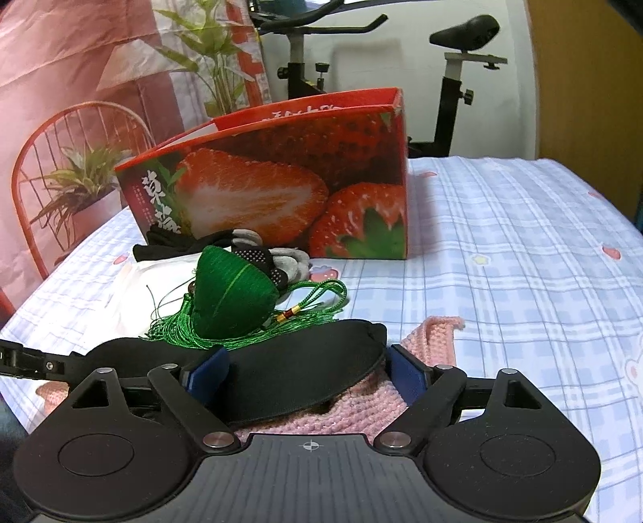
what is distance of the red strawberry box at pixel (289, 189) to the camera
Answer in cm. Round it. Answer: 24 centimetres from the camera.
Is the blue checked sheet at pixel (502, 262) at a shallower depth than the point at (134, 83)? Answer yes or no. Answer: Yes
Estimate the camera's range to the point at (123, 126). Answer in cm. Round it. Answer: 58 centimetres from the camera.
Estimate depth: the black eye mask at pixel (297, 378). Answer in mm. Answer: That's 125 millimetres.
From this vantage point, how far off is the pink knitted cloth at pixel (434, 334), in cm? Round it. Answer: Close to 16 centimetres.
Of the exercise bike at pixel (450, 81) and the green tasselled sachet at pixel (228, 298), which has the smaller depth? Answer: It's the green tasselled sachet.
